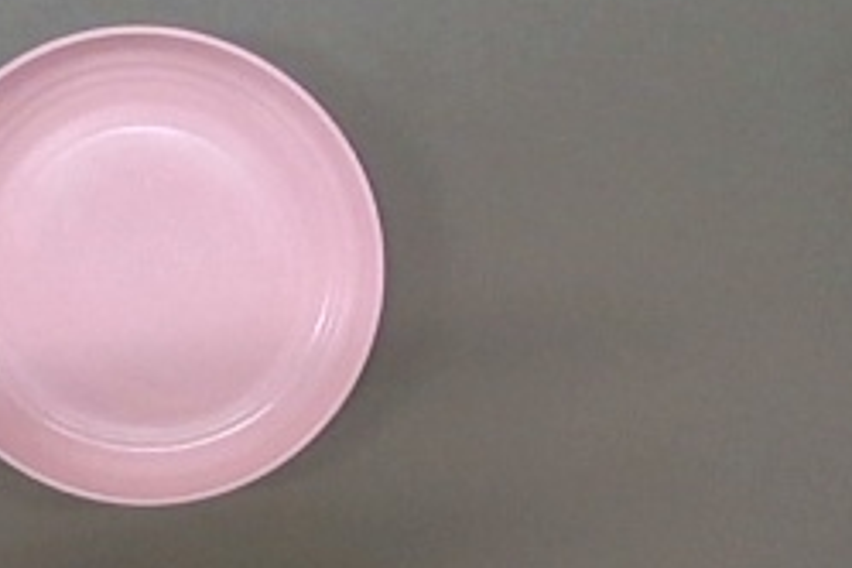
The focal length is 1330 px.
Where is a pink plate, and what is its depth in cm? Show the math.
Location: (142, 261)
Edge pixels: (143, 29), (143, 508)
Span in the image = 508 - 29 = 479 px
True span ≈ 19.9 cm
Distance from the camera = focal length * true span / span in the image = 1330 * 19.9 / 479 = 55.3 cm
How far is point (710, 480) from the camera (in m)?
0.607
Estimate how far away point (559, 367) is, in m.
0.589
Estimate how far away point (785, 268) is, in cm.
57.9
